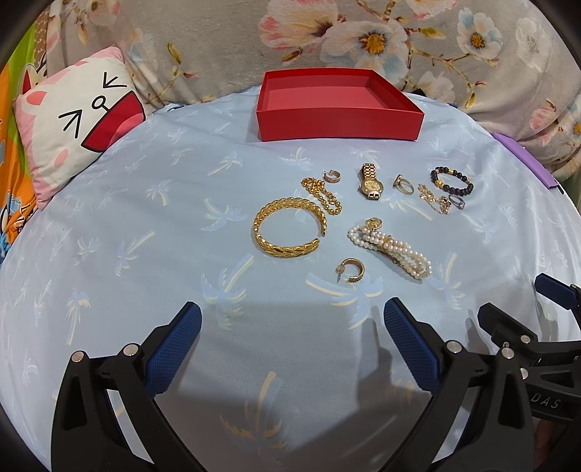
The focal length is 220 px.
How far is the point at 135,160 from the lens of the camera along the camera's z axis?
300 mm

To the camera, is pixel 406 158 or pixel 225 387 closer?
pixel 225 387

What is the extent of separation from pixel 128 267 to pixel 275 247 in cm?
13.0

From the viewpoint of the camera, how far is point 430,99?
41.2 centimetres

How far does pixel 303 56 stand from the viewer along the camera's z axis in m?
0.408

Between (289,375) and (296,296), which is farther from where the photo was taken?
(296,296)

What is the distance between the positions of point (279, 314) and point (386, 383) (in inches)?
3.06

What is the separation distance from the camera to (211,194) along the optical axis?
0.215 m

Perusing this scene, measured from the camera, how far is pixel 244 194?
21.2 cm

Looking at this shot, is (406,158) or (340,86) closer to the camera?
(406,158)

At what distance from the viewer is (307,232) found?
0.176 m

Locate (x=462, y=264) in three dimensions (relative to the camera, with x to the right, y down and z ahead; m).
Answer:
(0.143, 0.024, 0.145)

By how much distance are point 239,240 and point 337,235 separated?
0.251ft

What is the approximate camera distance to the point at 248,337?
121 mm

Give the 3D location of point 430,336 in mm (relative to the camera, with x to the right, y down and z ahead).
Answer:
(56, 40, 70)

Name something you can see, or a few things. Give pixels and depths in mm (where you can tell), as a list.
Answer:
- cat-face pillow [73,123]
- pearl bracelet [390,249]
- gold hoop earring [351,271]
- gold watch [370,182]: 209 mm
- gold chain [321,194]
- gold cuff bangle [289,232]

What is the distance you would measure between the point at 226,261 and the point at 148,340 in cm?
9.3

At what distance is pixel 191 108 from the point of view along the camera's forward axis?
0.413 metres
